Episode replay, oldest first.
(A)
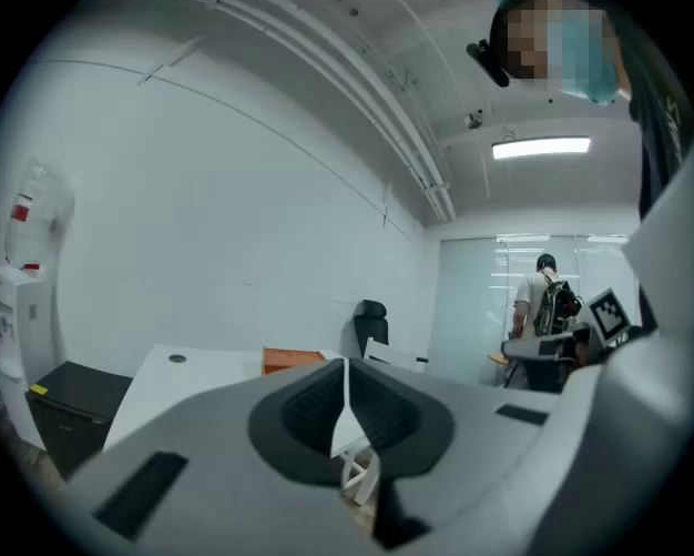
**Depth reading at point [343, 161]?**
Around 1.39 metres.

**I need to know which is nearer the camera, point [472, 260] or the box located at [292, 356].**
The box located at [292, 356].

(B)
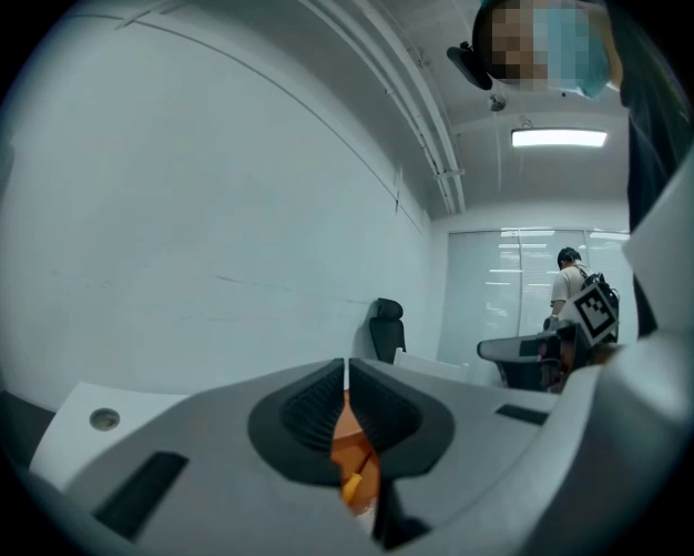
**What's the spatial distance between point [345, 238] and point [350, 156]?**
Around 0.63 metres.

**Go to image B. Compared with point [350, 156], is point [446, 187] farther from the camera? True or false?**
True.

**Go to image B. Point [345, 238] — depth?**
Around 1.03 metres.

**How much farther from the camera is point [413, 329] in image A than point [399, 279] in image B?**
0.91 metres.

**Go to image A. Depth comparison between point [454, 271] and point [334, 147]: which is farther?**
Point [454, 271].

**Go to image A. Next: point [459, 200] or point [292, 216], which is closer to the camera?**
Point [292, 216].

